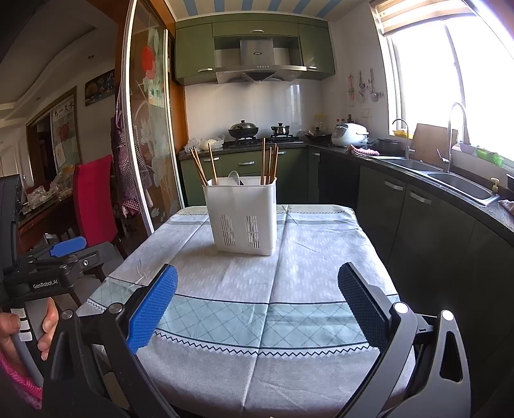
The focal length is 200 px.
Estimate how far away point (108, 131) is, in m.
1.982
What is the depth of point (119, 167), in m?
1.081
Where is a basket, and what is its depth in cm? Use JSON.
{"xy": [241, 212], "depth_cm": 38.5}
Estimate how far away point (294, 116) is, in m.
2.233
